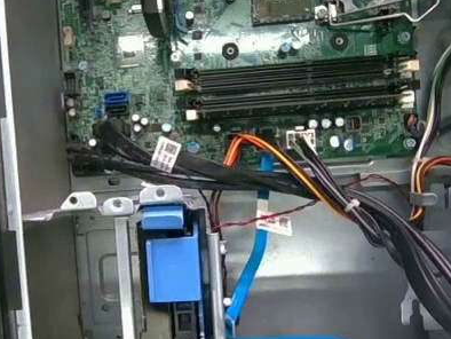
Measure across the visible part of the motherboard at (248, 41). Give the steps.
True size ≈ 24.3 cm
Edges: (62, 41), (413, 41)
Size in the image = 413 - 62 = 351 px
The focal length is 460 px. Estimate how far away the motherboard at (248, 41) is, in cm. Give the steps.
Depth = focal length · true size / size in the image = 460 · 24.3 / 351 = 31.8 cm
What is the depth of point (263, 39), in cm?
31.6
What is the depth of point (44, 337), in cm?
25.1
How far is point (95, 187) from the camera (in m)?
0.34
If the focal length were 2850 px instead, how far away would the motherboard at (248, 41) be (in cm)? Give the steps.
Depth = focal length · true size / size in the image = 2850 · 24.3 / 351 = 197.3 cm
